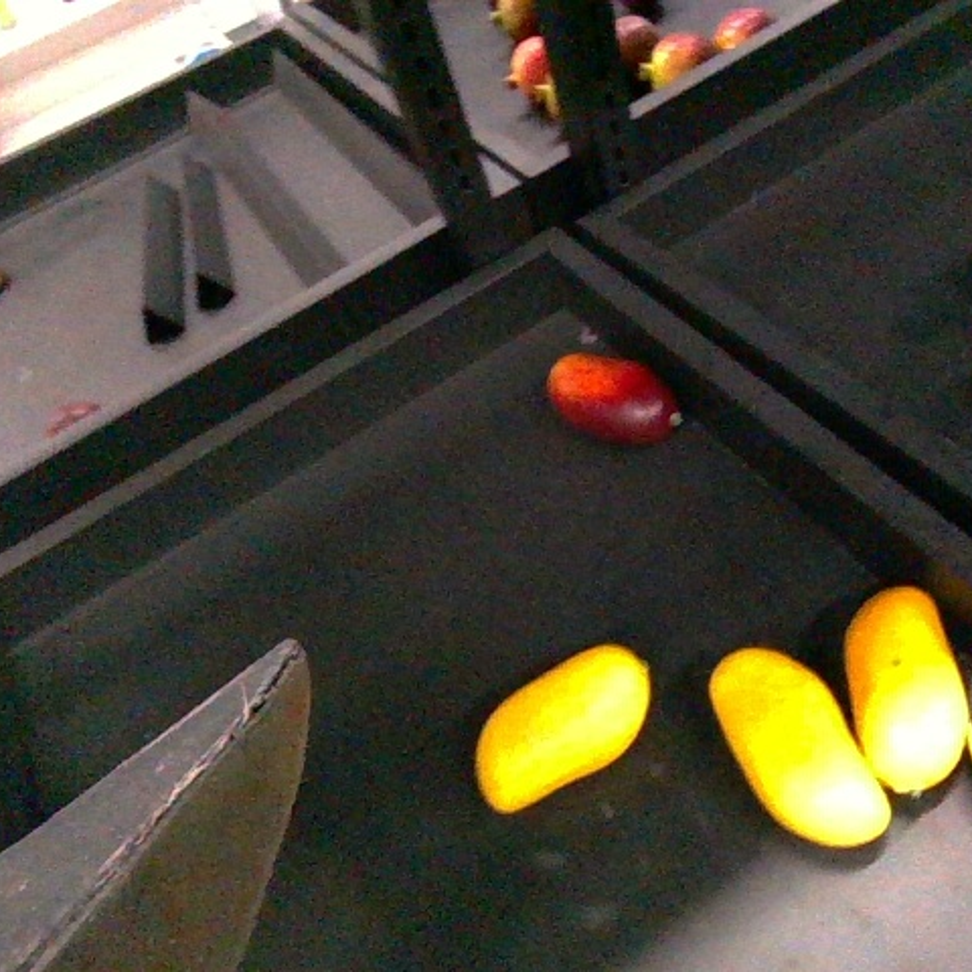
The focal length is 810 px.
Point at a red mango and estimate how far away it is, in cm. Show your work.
Pixel: (612, 395)
Edge pixels: (547, 388), (677, 410)
Apparent size = sqrt((677 - 547)^2 + (410 - 388)^2) = 132 px
Physical size: about 11.3 cm
Depth = focal length * physical size / apparent size = 810 * 11.3 / 132 = 69.3 cm
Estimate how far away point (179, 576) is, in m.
0.684
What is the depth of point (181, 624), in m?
0.651
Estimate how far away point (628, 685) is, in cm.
47.7
